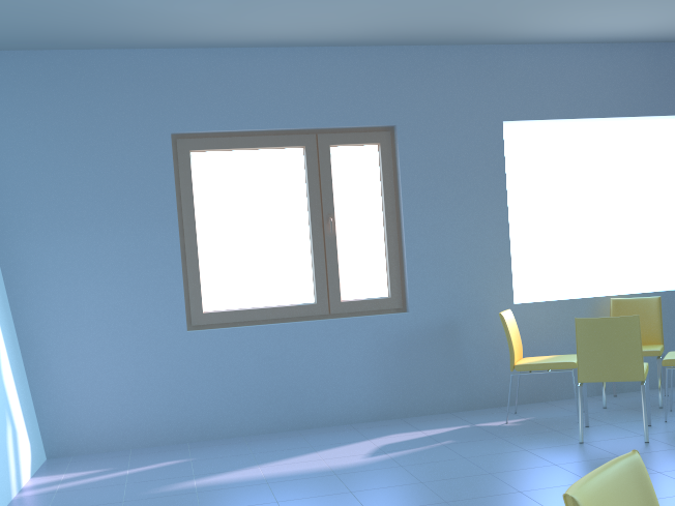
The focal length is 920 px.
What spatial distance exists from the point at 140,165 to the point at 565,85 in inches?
116

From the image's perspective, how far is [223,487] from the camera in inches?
182

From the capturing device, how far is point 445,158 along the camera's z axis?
6.26 meters

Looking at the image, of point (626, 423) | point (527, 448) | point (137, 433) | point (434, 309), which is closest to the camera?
point (527, 448)

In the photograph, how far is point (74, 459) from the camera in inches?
222

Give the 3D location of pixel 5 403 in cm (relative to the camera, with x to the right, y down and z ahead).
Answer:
(-173, 79, 488)

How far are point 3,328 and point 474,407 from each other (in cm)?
306

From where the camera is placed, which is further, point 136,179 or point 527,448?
point 136,179

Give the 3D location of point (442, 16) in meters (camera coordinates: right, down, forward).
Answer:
(0.62, -1.40, 5.50)

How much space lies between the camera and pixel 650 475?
4165 millimetres

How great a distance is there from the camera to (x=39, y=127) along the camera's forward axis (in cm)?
577

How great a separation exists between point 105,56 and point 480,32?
237cm

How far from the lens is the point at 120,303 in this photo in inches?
230

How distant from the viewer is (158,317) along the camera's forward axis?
587 cm

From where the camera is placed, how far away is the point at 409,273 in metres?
6.19

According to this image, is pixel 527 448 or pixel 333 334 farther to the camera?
pixel 333 334

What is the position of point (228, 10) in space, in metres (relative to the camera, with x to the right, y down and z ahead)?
(-0.59, -1.32, 5.14)

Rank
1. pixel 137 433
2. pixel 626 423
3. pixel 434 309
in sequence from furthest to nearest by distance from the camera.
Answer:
pixel 434 309 → pixel 137 433 → pixel 626 423

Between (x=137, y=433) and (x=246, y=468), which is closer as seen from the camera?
(x=246, y=468)

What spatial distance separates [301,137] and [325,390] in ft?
5.52

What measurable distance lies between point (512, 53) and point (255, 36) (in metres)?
1.82

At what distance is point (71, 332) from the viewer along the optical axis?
5778 mm

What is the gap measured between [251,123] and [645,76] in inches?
112
